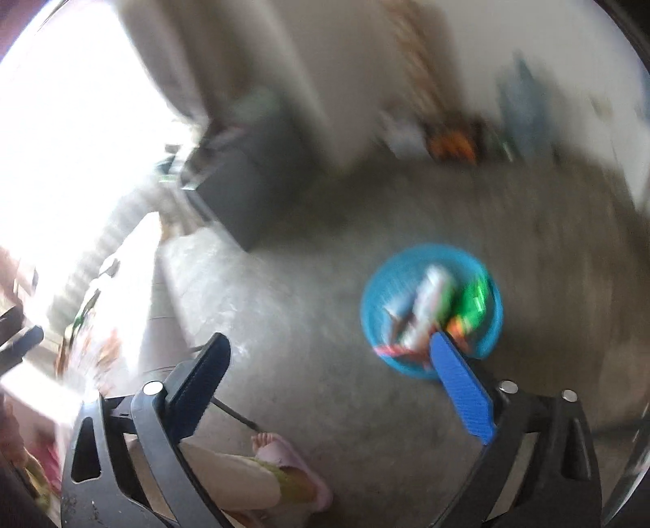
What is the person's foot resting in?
A pink slipper
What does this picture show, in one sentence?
A blurry view down past dark gripper jaws shows a grey floor with a blue container of colourful items, a person's slippered foot and a bright window.
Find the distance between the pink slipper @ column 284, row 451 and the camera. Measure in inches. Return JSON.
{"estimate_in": 19.8}
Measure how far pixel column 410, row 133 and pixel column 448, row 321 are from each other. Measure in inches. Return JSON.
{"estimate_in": 37.9}
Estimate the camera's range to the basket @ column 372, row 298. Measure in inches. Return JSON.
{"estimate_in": 19.9}
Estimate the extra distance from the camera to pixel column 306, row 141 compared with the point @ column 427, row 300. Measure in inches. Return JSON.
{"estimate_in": 27.5}
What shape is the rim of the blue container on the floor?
Round
